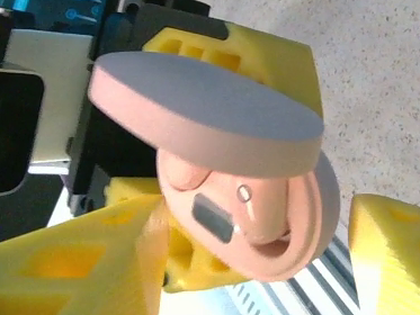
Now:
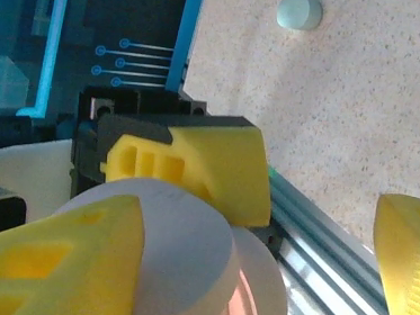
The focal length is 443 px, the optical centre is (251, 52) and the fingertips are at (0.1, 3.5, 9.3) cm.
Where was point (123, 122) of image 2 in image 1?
[167, 13]
